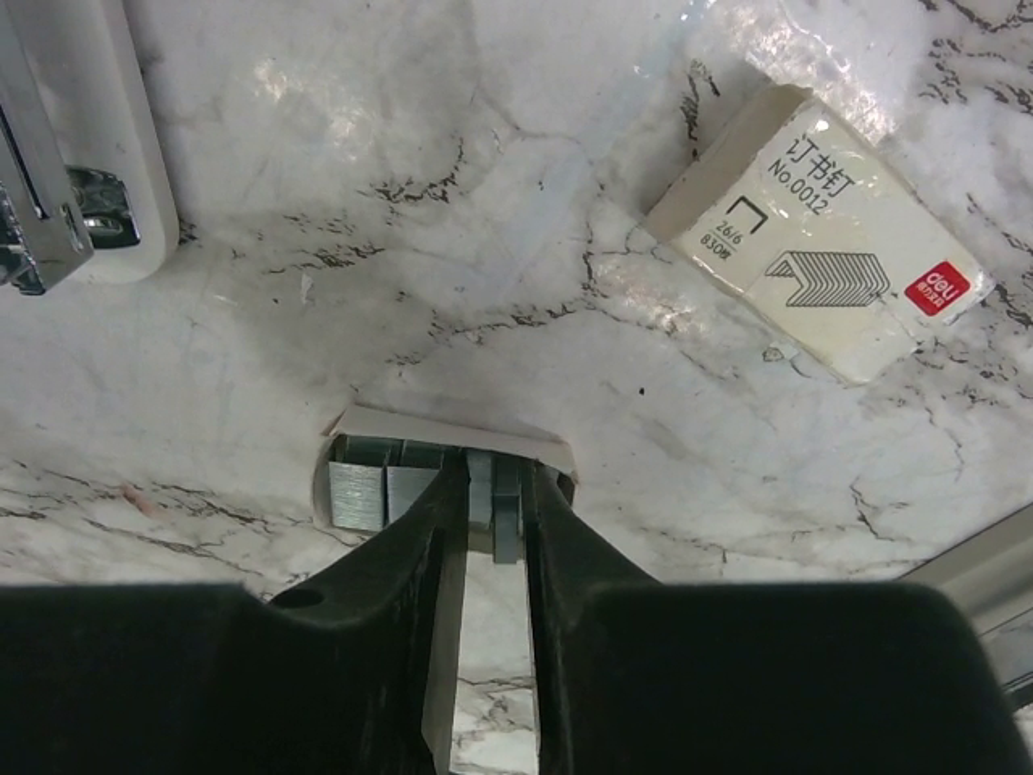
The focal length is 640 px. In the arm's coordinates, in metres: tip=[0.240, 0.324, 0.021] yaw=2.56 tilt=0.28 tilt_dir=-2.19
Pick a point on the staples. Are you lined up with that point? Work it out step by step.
Staples: pixel (506, 502)
Spot straight below the gripper: (495, 472)
Offset right in the image ≈ 0.002 m
Offset up in the image ≈ -0.007 m
Image right, in the arm's axes = (cos(yaw), sin(yaw)) = (cos(2.56), sin(2.56)) = (-0.836, 0.549)
Image up, in the arm's axes = (-sin(yaw), cos(yaw)) = (-0.549, -0.836)
Move = offset right * image right + offset up * image up = 0.002 * (-0.836, 0.549) + (-0.007) * (-0.549, -0.836) = (0.002, 0.007) m
New position = tip + move = (0.240, 0.324) + (0.002, 0.007) = (0.242, 0.331) m
Length of the move = sqrt(0.002^2 + 0.007^2) = 0.007 m
Lined up (within 0.02 m)? 0.007 < 0.02, so yes
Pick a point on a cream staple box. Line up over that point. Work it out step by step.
Cream staple box: pixel (822, 228)
Spot straight below the gripper: (495, 472)
Offset right in the image ≈ 0.057 m
Offset up in the image ≈ 0.063 m
Image right, in the arm's axes = (cos(yaw), sin(yaw)) = (cos(2.56), sin(2.56)) = (-0.836, 0.549)
Image up, in the arm's axes = (-sin(yaw), cos(yaw)) = (-0.549, -0.836)
Move = offset right * image right + offset up * image up = 0.057 * (-0.836, 0.549) + 0.063 * (-0.549, -0.836) = (-0.082, -0.021) m
New position = tip + move = (0.240, 0.324) + (-0.082, -0.021) = (0.158, 0.303) m
Length of the move = sqrt((-0.082)^2 + (-0.021)^2) = 0.085 m
Lined up to begin with (within 0.02 m)? 0.085 >= 0.02, so no
